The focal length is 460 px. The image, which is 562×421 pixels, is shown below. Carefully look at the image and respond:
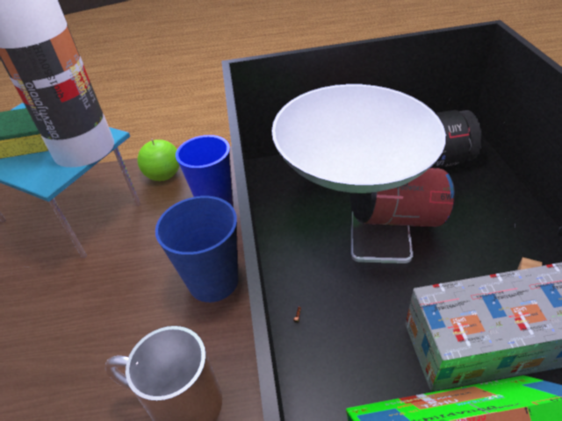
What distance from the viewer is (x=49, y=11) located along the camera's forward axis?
457mm

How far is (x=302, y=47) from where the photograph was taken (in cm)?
259.1

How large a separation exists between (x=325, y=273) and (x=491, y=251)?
0.677ft

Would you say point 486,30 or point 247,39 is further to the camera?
point 247,39

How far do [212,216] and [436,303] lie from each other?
0.879ft

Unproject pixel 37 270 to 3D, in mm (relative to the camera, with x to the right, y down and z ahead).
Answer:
(-324, 80, 614)

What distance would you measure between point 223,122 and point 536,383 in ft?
6.09

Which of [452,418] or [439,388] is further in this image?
[439,388]

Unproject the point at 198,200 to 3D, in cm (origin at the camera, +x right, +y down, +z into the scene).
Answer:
(-9.5, -1.2, 53.7)

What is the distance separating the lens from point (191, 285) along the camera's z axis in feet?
1.73

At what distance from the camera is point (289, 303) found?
539 mm

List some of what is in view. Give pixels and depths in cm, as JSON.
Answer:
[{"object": "can", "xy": [408, 202], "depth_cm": 54.5}, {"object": "cup", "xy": [209, 174], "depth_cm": 59.0}, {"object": "mug", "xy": [168, 374], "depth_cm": 47.2}]

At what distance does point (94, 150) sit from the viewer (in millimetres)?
556

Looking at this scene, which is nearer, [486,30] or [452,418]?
[452,418]

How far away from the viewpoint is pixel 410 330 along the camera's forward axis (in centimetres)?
48.3

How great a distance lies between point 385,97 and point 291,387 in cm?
36.6

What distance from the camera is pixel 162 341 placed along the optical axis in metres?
0.44

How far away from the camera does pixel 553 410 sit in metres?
0.33
